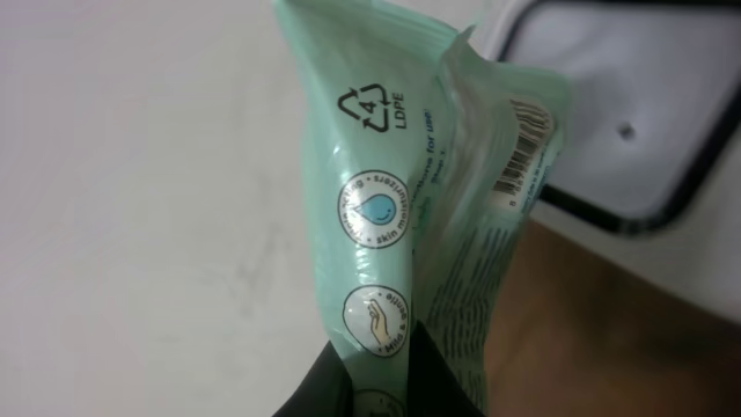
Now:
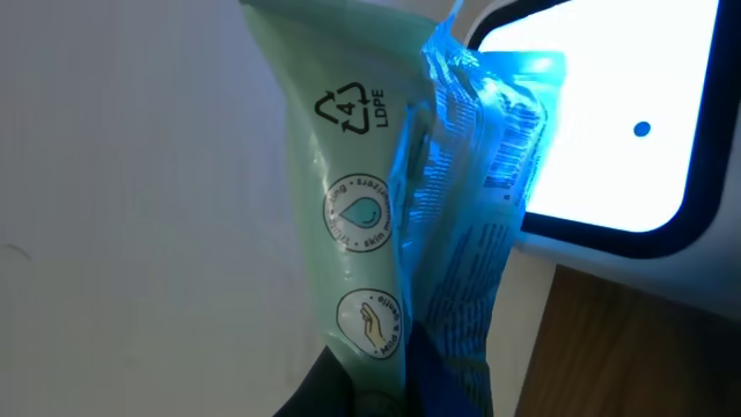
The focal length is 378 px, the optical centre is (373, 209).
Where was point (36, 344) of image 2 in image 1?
out of view
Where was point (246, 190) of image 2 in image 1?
[249, 84]
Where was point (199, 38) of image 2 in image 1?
out of view
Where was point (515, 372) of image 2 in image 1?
hidden
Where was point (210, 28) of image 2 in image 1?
out of view
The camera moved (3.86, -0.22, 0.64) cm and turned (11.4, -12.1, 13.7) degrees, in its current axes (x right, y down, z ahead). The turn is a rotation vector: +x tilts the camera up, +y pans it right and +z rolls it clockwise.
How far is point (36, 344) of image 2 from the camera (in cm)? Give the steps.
Same point in image 1: out of view, so can't triangulate
Depth by eye ≈ 22.3 cm
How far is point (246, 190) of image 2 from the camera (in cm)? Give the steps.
Same point in image 1: (249, 84)
Lens distortion: small
Corrected for the turn = (249, 84) rotated by (-11.4, 12.1, -13.7) degrees = (320, 187)
Disparity in x = 320 - 246 = 74 px
Pixels from centre = 320 - 373 = -53 px
Depth = (focal length × move right - pixels from centre × move ahead) / disparity = (378 × 3.86 - (-53) × 0.64) / 74 = (1459.08 - (-33.92)) / 74 = 1493 / 74 = 20.2 cm
